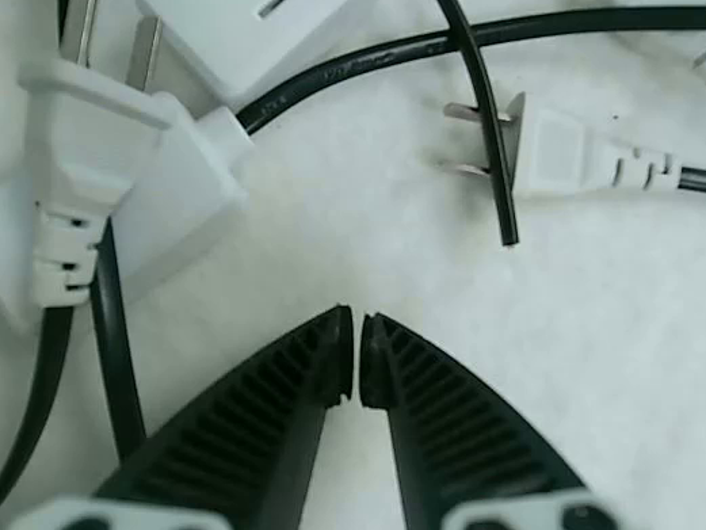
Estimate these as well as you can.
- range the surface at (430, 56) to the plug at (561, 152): 3.5 centimeters.
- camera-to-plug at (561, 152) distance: 12.5 centimeters.
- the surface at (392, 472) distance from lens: 13.0 centimeters.
